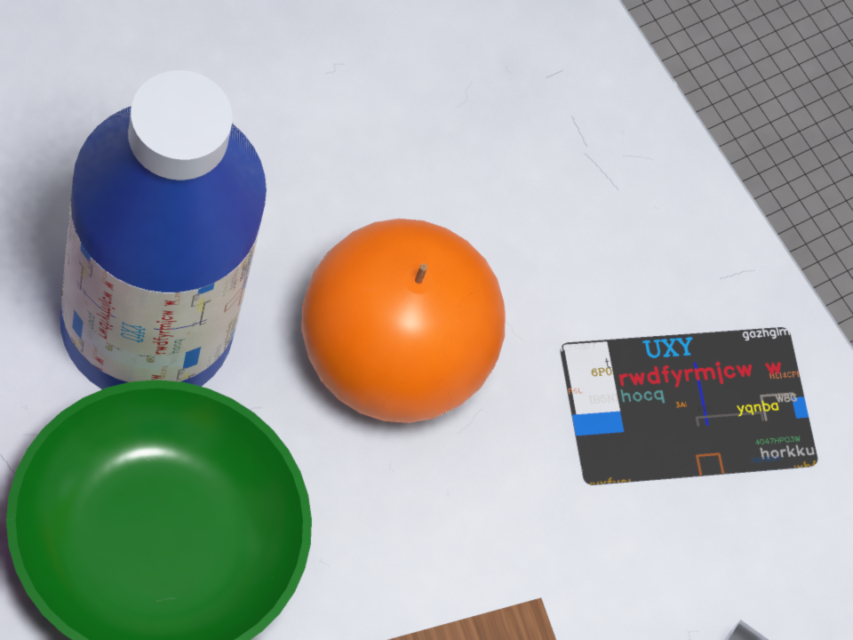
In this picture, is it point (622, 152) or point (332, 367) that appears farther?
point (622, 152)

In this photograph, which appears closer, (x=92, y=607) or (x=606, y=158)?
(x=92, y=607)

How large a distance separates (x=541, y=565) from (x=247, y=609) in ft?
0.34

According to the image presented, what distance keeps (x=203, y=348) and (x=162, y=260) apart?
7.4cm

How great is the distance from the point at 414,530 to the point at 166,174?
0.18 m

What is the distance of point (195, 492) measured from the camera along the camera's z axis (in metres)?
0.89

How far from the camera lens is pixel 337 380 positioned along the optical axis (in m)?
0.88

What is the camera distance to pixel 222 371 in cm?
91.3

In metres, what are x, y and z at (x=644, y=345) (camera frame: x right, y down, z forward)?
(0.078, 0.009, 0.943)

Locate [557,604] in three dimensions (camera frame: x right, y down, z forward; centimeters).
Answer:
(4.4, 9.7, 89.8)

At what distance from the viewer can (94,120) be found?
3.101 ft

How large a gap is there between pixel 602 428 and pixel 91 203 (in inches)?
8.45

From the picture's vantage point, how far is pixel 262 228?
3.078 ft

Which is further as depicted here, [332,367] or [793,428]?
[793,428]

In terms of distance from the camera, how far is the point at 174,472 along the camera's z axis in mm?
891

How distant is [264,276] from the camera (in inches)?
36.64

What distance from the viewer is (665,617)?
0.90 metres
